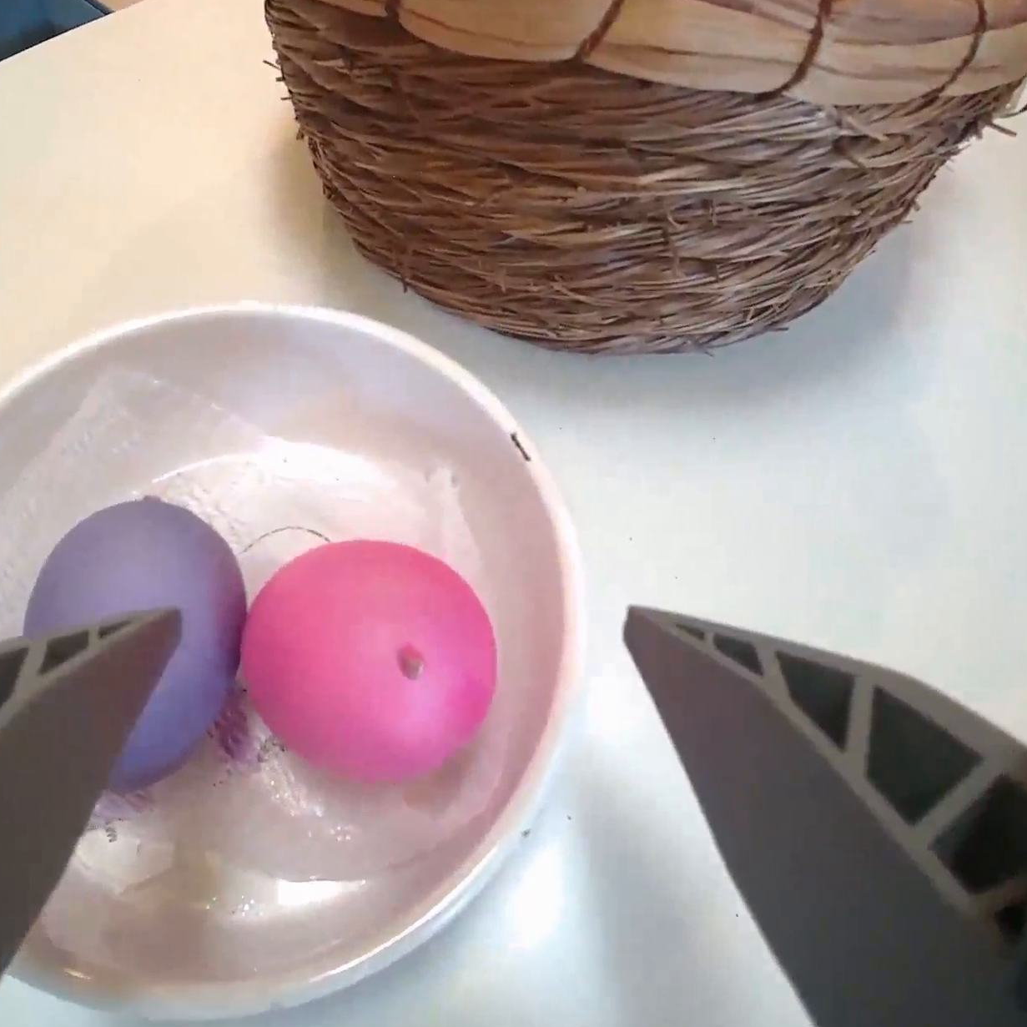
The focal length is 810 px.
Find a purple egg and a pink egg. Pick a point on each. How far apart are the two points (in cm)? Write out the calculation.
Purple egg: at (146, 554), depth ≈ 14.4 cm
Pink egg: at (369, 651), depth ≈ 12.5 cm
Offset across the image ≈ 4.2 cm
Depth offset = 14.4 - 12.5 = 1.9 cm
Distance = sqrt(offset across the image^2 + depth offset^2) = sqrt(4.2^2 + 1.9^2) = 4.6 cm
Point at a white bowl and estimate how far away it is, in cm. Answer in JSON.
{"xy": [257, 882], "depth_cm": 15.1}
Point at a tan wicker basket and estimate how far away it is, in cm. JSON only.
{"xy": [591, 128], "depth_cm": 16.9}
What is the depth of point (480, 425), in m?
0.171
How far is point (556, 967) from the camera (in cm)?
15.2
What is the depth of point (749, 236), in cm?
19.4
